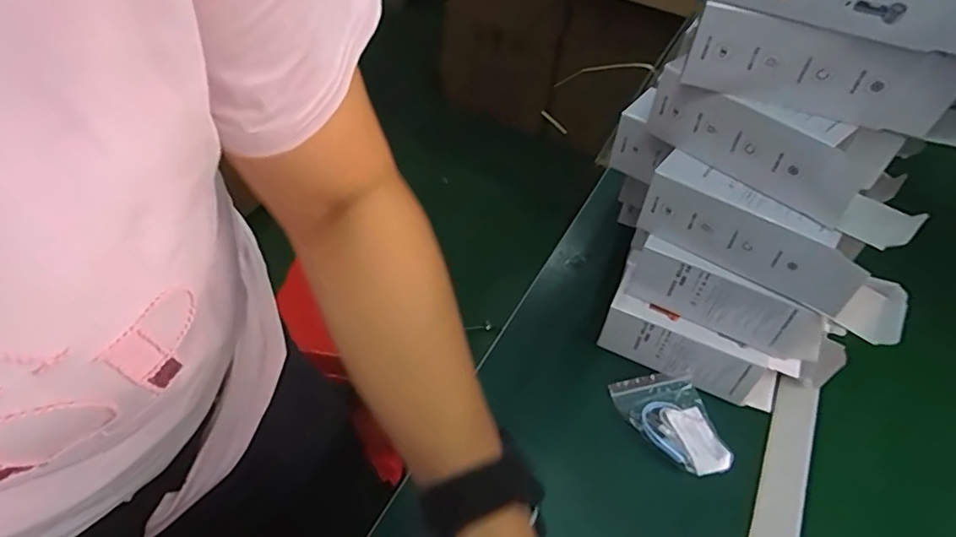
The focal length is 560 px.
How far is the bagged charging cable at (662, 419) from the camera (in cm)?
57.3
